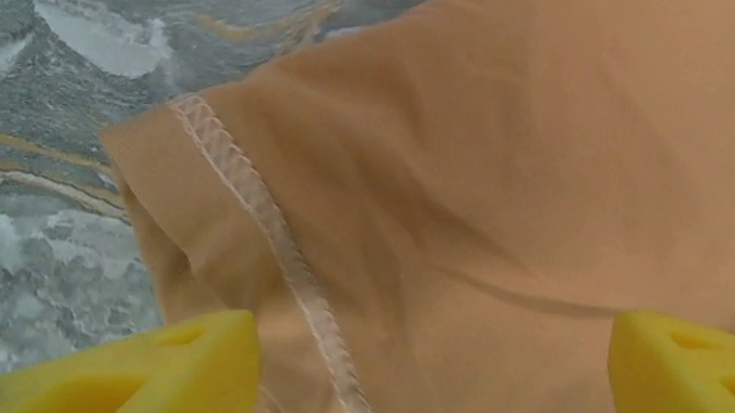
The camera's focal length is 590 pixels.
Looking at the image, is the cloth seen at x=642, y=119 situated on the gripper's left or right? It's right for the cloth seen at x=642, y=119.
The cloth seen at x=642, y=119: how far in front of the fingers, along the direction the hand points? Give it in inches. 2.3 inches from the fingertips.
